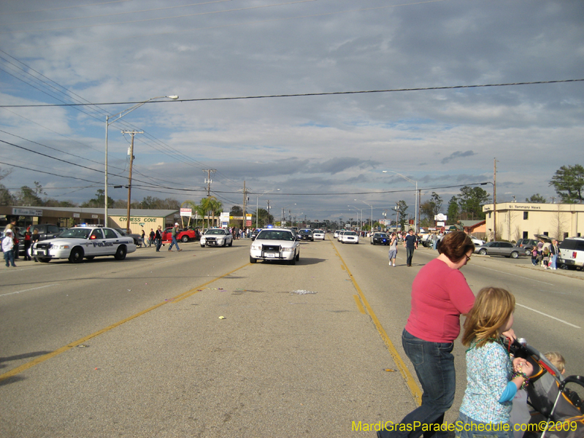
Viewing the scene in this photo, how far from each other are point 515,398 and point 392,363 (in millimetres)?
2753

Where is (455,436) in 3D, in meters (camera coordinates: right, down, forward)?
(1.33, 1.77, 3.62)

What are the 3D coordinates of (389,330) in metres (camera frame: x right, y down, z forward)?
(1.72, 1.96, 7.88)

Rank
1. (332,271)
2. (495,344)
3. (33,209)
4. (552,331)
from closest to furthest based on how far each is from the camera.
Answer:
(495,344)
(552,331)
(332,271)
(33,209)

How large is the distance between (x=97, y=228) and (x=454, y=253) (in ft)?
67.1

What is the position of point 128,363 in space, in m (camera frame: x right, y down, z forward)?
(-2.05, 1.81, 5.61)

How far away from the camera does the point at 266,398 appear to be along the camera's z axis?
4.64 m

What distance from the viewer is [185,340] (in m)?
6.77

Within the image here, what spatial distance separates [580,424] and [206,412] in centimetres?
313

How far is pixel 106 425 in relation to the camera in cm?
392

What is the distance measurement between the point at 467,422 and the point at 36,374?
4654 millimetres

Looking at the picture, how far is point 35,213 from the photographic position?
47531mm

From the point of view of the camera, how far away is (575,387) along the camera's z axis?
520cm

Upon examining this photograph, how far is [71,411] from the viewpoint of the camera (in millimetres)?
4203

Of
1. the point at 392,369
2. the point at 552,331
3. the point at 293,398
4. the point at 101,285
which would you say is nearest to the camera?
the point at 293,398

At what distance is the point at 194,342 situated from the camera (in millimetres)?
6695

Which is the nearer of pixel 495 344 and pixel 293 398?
pixel 495 344

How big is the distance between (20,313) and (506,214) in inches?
2645

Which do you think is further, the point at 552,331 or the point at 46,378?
the point at 552,331

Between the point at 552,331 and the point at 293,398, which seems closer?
the point at 293,398

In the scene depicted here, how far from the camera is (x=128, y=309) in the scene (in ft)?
29.9

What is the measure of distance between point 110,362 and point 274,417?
257 cm

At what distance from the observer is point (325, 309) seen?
9602mm
